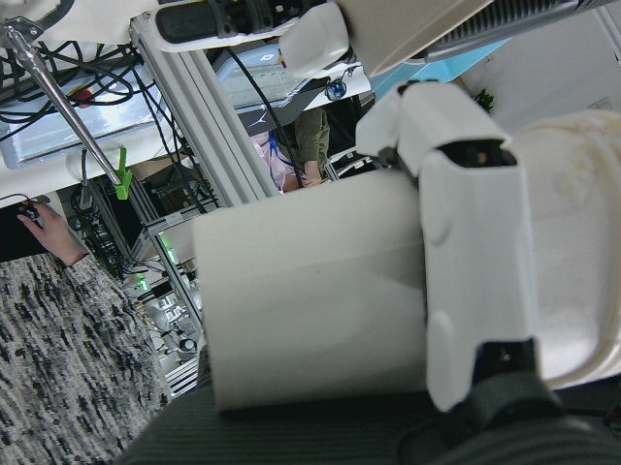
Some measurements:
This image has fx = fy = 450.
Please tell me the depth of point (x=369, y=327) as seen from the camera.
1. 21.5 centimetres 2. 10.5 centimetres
2

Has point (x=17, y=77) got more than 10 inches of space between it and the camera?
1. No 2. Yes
2

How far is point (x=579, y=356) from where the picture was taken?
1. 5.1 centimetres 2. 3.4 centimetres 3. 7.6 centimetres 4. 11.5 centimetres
4

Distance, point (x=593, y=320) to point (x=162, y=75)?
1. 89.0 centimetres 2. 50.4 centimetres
2

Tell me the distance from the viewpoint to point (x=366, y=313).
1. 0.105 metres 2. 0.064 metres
1

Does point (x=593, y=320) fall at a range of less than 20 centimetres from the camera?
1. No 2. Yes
2

